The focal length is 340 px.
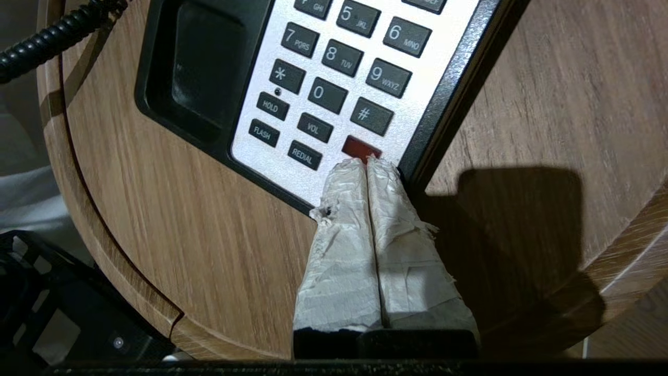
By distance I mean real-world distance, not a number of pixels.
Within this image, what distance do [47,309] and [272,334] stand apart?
393mm

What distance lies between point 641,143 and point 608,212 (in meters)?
0.03

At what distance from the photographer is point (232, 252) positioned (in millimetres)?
203

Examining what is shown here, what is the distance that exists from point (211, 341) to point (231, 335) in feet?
0.04

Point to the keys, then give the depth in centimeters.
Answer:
(336, 65), 13.3 centimeters

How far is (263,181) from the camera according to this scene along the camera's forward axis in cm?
16.0

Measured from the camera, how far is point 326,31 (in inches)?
5.24

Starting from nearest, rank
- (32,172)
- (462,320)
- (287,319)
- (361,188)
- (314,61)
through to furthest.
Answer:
(462,320) < (361,188) < (314,61) < (287,319) < (32,172)

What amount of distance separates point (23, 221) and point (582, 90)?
0.67 metres

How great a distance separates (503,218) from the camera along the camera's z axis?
14.2cm

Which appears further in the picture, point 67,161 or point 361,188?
point 67,161

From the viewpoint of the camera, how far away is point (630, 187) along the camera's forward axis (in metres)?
0.12

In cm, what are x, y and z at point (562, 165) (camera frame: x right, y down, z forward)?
(8.8, -1.0, 12.9)

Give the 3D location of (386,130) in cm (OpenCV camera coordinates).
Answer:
(2.0, -2.3, 13.0)

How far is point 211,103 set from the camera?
0.17 meters

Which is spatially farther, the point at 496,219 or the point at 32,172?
the point at 32,172

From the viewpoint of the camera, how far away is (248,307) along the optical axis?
0.661ft

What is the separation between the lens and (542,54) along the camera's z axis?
125 millimetres
